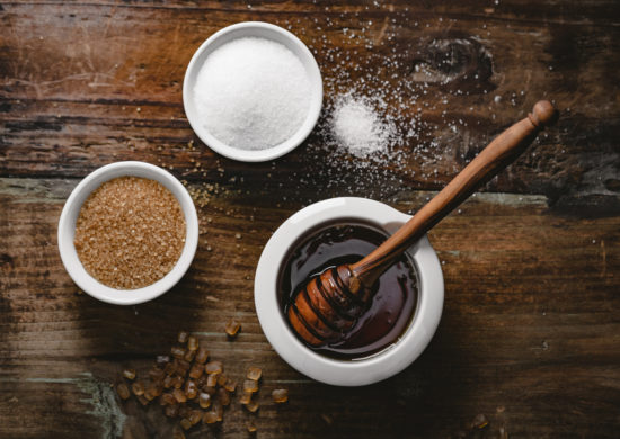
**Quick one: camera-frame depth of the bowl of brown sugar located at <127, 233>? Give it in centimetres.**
36.6 centimetres

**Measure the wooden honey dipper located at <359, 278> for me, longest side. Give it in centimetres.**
14.5 centimetres

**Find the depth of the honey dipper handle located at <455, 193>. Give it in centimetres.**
31.0 centimetres

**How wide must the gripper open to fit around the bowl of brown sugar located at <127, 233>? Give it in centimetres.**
6.6 centimetres

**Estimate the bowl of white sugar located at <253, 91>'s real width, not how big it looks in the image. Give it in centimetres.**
6.8 centimetres

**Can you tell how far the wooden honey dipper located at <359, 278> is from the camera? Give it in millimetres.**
325 millimetres

